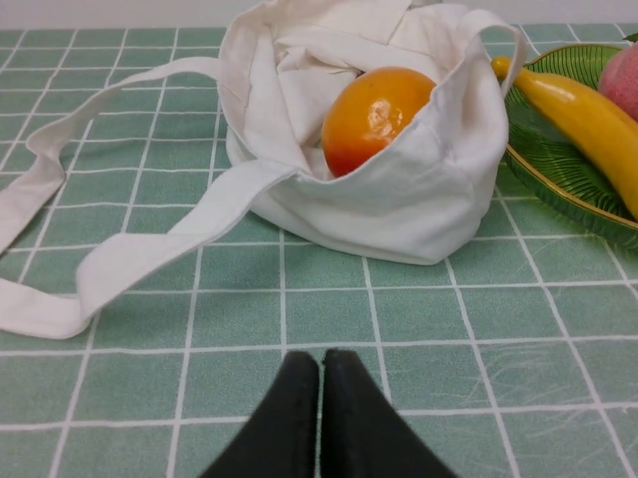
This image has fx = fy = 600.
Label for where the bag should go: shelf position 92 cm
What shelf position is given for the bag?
The bag's shelf position is 92 cm.
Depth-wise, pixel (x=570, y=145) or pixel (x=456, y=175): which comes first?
Pixel (x=456, y=175) is closer.
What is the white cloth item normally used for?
Carrying things
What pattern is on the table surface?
It has a grid of pale lines on a green background.
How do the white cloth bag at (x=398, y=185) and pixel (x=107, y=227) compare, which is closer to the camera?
Pretty sure it's the white cloth bag at (x=398, y=185).
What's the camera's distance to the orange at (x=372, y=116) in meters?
It's about 0.330 m away.
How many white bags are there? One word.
One
